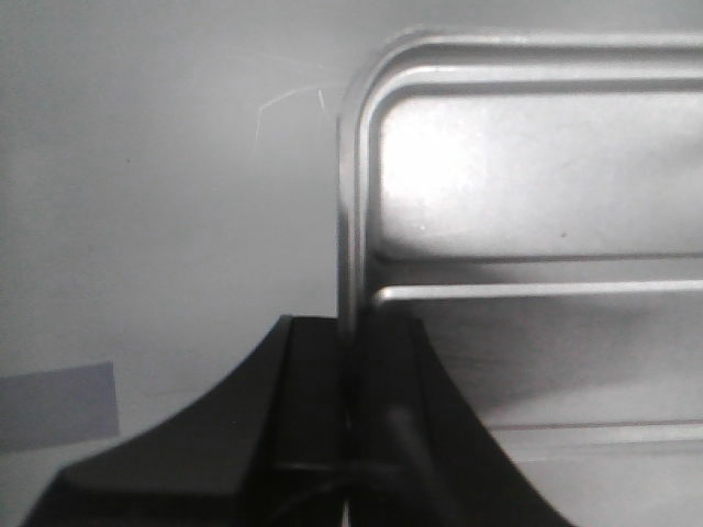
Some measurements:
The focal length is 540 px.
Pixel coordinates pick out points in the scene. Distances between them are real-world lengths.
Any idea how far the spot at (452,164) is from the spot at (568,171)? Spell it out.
one inch
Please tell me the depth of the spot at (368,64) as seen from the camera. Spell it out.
five inches
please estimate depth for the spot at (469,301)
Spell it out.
five inches
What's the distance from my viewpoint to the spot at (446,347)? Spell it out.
five inches
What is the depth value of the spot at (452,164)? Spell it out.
five inches
